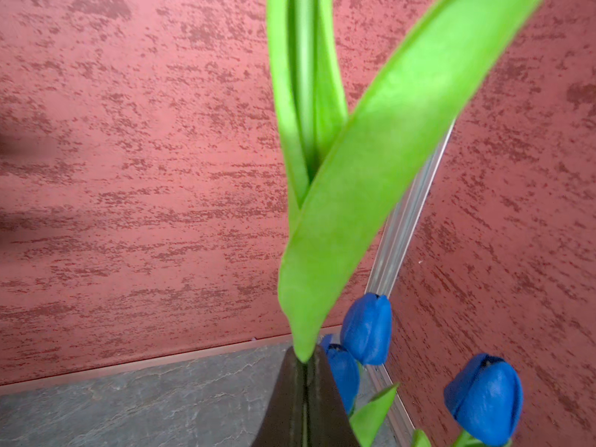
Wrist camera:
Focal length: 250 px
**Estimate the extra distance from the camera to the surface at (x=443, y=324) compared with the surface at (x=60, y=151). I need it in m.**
0.101 meters

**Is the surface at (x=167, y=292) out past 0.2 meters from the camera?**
yes

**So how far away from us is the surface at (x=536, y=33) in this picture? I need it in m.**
0.225 meters

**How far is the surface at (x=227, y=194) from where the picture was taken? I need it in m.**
0.330 meters

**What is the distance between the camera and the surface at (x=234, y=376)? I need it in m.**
0.428 meters

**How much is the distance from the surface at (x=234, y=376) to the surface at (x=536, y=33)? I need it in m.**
0.558 meters

